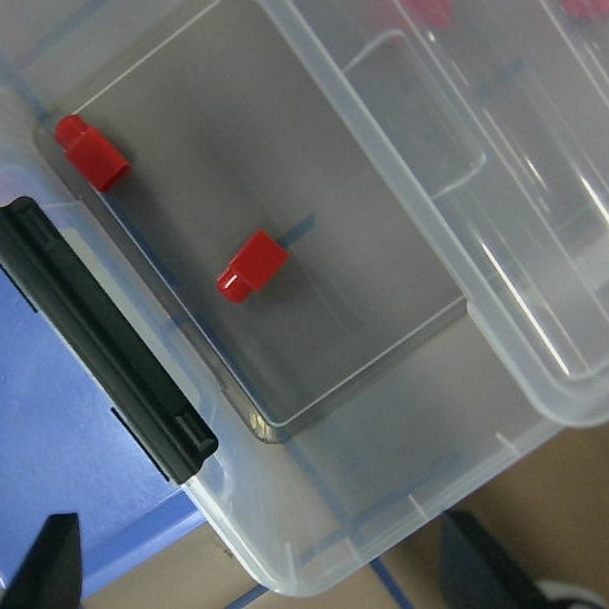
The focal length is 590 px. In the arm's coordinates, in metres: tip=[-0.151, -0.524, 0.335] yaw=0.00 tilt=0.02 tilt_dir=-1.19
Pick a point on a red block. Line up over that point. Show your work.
Red block: pixel (97, 159)
Going straight down, the gripper lands at: (229, 325)
Error right in the picture: about -0.099 m
Error up in the picture: about 0.132 m
Picture right, in the arm's axes = (cos(yaw), sin(yaw)) = (cos(0.00), sin(0.00)) = (1.000, 0.000)
Picture up, in the arm's axes = (-sin(yaw), cos(yaw)) = (0.000, 1.000)
Move = error right * picture right + error up * picture up = -0.099 * (1.000, 0.000) + 0.132 * (0.000, 1.000) = (-0.099, 0.132) m
Goal = tip + move = (-0.151, -0.524) + (-0.099, 0.132) = (-0.250, -0.392) m
Distance to move = sqrt((-0.099)^2 + 0.132^2) = 0.165 m
Lined up before moving (within 0.02 m)? 0.165 >= 0.02, so no
